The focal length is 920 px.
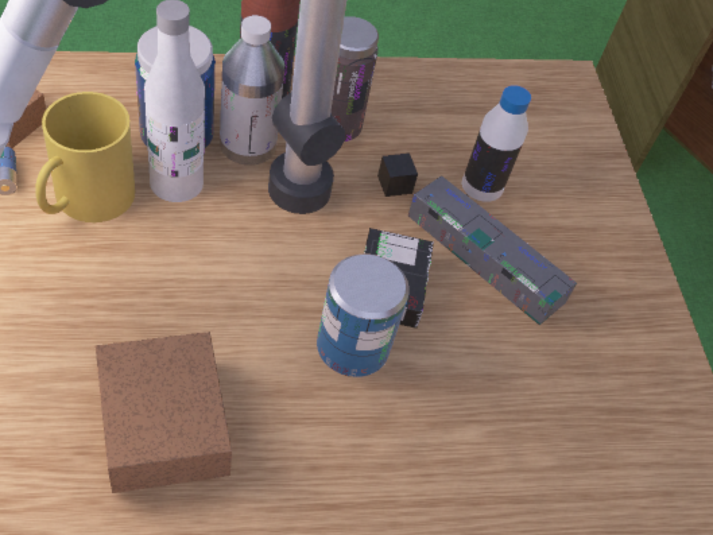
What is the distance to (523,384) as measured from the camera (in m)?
0.929

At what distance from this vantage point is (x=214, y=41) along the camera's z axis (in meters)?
2.148

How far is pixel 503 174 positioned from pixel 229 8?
1.375 metres

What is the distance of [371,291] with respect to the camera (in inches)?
32.82

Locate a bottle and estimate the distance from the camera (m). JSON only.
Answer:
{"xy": [251, 95], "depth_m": 0.974}

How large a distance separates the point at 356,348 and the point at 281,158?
27.0 cm

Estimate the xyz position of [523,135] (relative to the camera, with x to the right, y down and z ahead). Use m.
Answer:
(0.178, -0.140, 1.005)

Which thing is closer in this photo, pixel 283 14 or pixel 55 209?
pixel 55 209

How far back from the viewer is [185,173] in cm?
97.6

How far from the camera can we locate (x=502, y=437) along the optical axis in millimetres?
888

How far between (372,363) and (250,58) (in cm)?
34.0

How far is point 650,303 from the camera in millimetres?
1017

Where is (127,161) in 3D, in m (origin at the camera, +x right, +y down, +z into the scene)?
(-0.238, -0.111, 0.942)

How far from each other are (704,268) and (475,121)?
38.31 inches

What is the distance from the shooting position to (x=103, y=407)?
0.785 metres

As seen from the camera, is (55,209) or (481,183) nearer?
(55,209)

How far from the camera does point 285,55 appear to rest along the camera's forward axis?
1050mm

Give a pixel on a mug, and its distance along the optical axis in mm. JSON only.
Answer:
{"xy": [89, 173], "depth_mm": 914}

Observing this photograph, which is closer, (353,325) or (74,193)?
(353,325)

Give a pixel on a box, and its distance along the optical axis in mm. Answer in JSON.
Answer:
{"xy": [162, 413], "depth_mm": 791}
